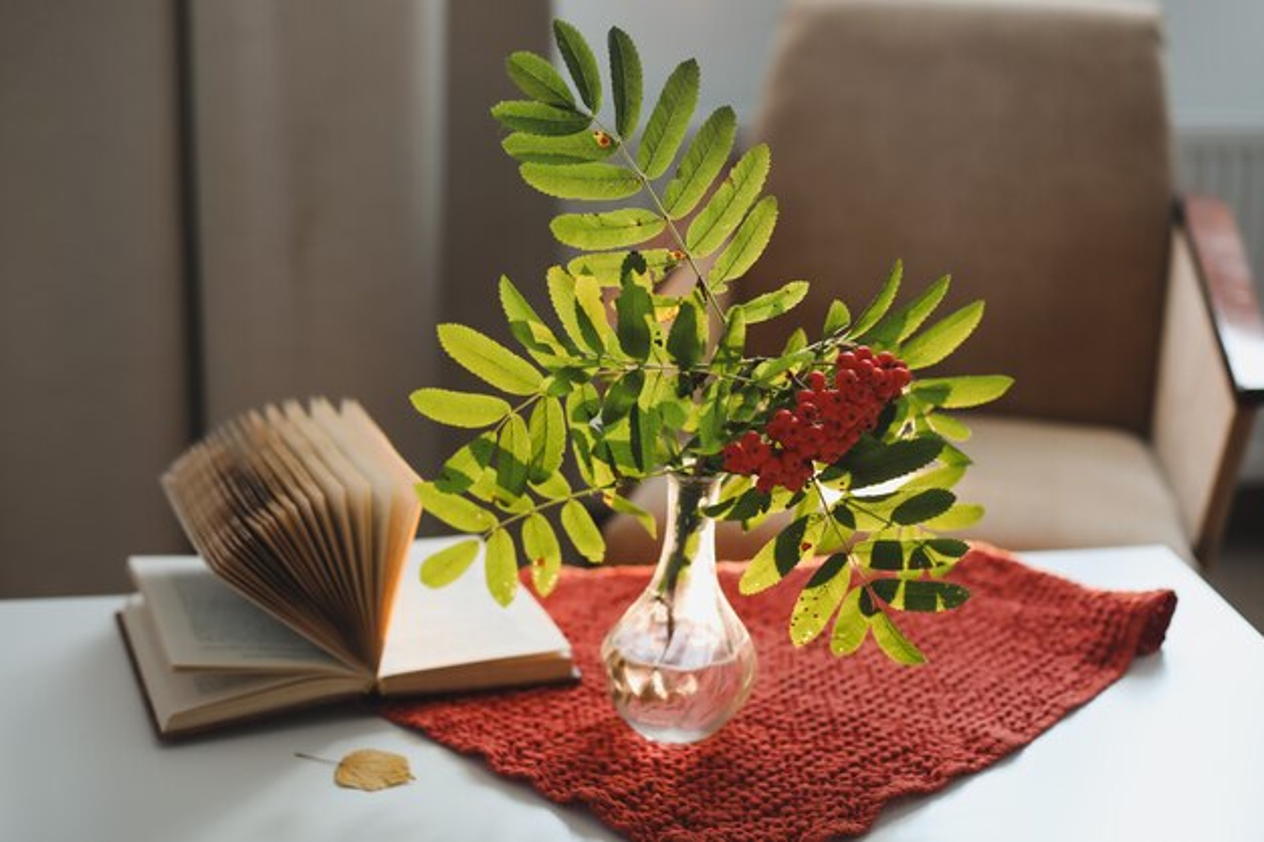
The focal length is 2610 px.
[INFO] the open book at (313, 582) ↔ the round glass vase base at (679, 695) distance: 0.7ft
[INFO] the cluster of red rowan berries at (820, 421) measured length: 0.3ft
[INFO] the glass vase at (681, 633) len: 0.5ft
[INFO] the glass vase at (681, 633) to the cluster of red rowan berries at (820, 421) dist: 0.6ft
